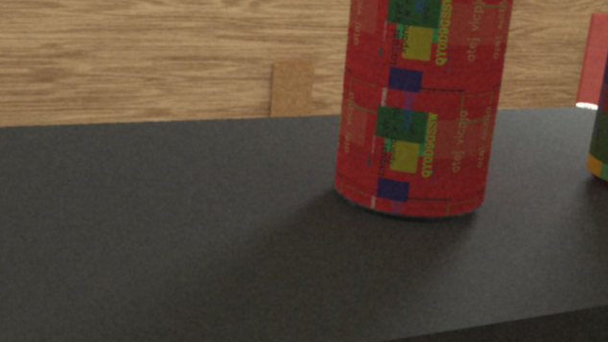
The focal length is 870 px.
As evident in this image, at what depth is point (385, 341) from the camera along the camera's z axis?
0.293 m

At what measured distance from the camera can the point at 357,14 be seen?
1.270 ft

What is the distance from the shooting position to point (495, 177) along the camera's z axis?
1.544ft

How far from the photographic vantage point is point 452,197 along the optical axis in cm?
39.4

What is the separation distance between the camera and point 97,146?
0.472 m

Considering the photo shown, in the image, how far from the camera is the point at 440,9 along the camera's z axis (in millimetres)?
364

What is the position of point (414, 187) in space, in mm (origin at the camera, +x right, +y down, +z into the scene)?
(50, 7, 389)

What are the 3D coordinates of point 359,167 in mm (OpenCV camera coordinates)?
(26, -2, 399)

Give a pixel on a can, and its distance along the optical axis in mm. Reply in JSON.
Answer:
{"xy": [421, 89], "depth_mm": 375}

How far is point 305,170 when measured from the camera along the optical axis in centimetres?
46.0

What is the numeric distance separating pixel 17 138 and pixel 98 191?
0.305ft

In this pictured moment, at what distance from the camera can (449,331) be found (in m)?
0.303
